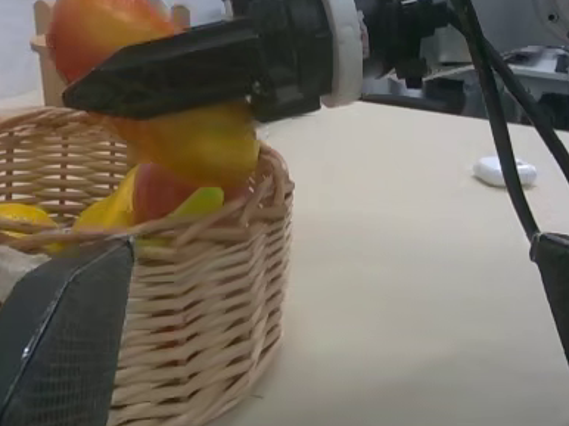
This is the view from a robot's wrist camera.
**Question:** The point at (133, 64) further away than the point at (282, 282)? (yes/no)
**Answer:** no

**Question:** The point at (2, 316) further away than the point at (347, 96)? (yes/no)
**Answer:** no

**Question:** The point at (221, 148) further away than the point at (89, 133)? (yes/no)
**Answer:** no

**Question:** Range to the point at (263, 372)? Measure in centimetres. Number only.
**Answer:** 29.2

**Question:** how far apart the point at (133, 64) and the point at (221, 148)
Measure in centimetres. Number only.
**Answer:** 5.0

